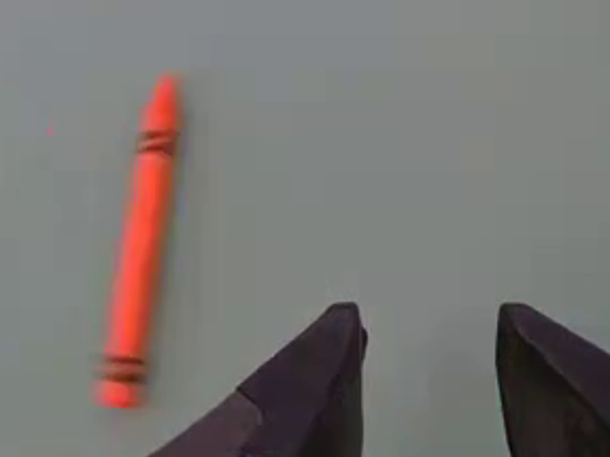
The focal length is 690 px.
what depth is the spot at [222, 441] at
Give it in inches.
2.6 in
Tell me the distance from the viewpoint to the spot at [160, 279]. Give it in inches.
7.3 in
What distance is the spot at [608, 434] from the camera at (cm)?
6.5 cm
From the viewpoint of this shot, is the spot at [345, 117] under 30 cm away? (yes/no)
yes
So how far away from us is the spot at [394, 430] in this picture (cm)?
16.0 cm
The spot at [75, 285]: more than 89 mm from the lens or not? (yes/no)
yes
